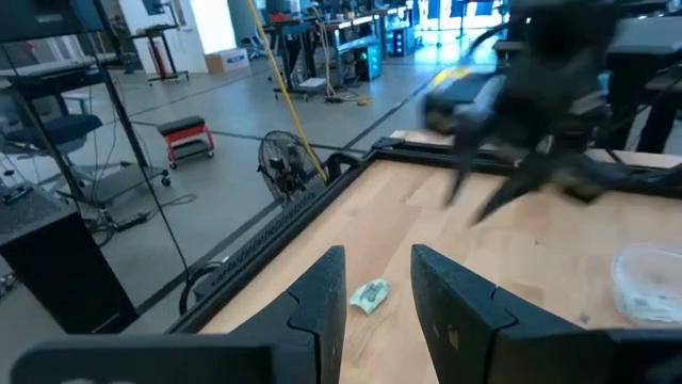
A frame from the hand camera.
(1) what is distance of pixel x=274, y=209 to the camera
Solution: 233 centimeters.
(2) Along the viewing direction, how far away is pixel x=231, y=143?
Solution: 349 centimeters.
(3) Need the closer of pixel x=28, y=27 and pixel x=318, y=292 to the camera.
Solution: Pixel x=318, y=292.
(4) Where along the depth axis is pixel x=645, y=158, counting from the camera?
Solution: 65 centimeters.
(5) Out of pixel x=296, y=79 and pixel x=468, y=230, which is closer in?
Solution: Pixel x=468, y=230.
